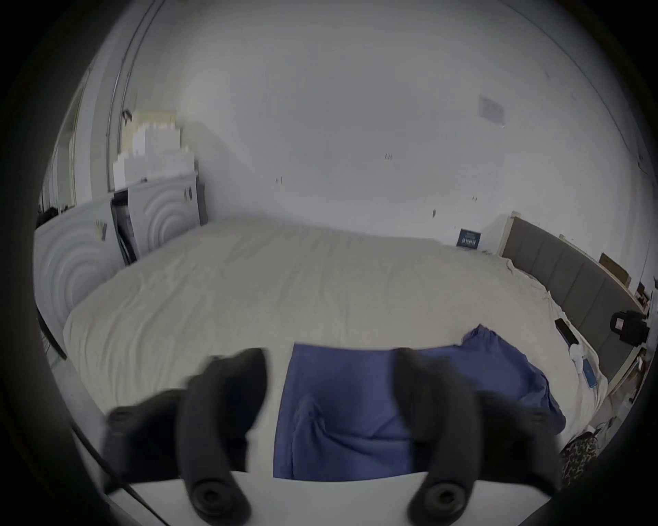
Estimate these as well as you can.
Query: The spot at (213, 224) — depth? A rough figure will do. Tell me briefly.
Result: It's about 105cm away.
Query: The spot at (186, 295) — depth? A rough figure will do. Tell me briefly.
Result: It's about 47cm away.
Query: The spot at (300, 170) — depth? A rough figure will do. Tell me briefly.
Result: It's about 108cm away.
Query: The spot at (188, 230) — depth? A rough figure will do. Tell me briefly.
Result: It's about 107cm away.
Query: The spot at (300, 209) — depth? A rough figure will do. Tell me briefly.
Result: It's about 118cm away.
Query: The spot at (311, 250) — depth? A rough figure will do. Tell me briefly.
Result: It's about 82cm away.
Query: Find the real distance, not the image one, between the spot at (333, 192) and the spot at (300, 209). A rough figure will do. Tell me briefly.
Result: I get 24cm.
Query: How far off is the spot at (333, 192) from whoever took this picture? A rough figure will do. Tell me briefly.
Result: I'd estimate 111cm.
